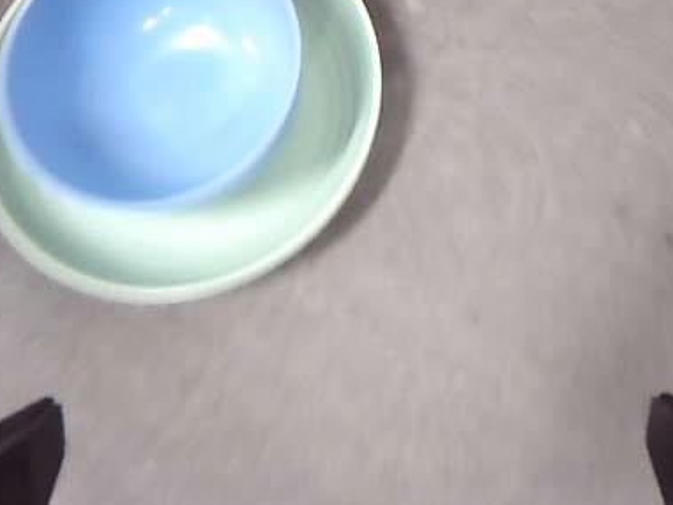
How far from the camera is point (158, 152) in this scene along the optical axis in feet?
1.268

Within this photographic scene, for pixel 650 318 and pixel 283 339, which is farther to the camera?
pixel 283 339

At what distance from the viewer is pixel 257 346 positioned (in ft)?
1.209

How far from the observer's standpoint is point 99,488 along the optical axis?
1.199 ft

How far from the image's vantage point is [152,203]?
329 millimetres

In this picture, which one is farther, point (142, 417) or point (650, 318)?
point (142, 417)

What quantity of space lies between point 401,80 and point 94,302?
0.184 m

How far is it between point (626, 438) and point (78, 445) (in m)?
0.242

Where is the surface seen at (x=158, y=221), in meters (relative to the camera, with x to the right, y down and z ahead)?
(-0.086, -0.015, 0.384)

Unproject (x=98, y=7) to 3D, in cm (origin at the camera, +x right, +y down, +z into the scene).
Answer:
(-11.2, -11.6, 37.6)

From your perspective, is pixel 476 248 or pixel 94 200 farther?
pixel 476 248

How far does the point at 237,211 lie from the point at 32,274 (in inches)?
4.27

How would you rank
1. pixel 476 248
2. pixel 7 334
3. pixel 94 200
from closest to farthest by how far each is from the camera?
1. pixel 94 200
2. pixel 476 248
3. pixel 7 334

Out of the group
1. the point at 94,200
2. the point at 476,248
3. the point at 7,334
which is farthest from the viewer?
the point at 7,334

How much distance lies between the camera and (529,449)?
1.112 ft

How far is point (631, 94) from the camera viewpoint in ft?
1.199

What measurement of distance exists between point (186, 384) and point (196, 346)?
0.017m

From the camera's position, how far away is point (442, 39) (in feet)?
1.269

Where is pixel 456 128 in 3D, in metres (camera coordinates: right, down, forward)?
(0.057, -0.059, 0.375)

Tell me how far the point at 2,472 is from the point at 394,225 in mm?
276

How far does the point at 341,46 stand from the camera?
0.381 meters

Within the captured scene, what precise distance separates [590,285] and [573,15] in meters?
0.132

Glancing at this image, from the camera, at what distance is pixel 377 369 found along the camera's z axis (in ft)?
1.170
